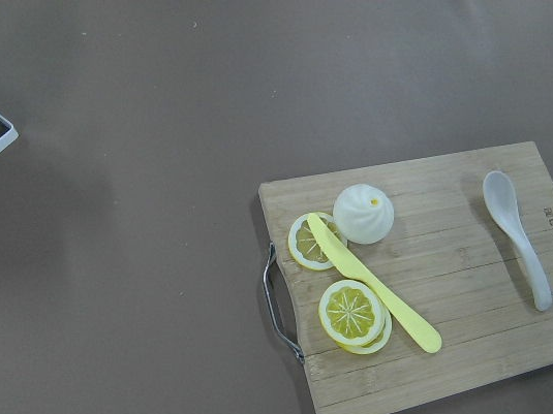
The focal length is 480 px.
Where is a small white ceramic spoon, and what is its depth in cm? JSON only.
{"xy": [499, 196], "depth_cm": 51.4}
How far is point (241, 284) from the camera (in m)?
0.45
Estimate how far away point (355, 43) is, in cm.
58.7
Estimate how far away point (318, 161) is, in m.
0.52
